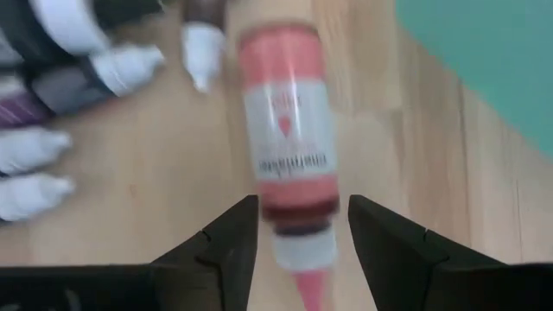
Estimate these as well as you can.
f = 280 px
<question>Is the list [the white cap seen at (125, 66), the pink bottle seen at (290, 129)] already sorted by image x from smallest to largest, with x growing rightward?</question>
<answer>Yes</answer>
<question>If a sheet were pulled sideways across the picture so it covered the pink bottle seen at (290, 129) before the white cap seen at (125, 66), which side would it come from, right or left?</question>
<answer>Right</answer>
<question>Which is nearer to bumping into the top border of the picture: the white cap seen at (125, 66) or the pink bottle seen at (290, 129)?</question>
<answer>The white cap</answer>
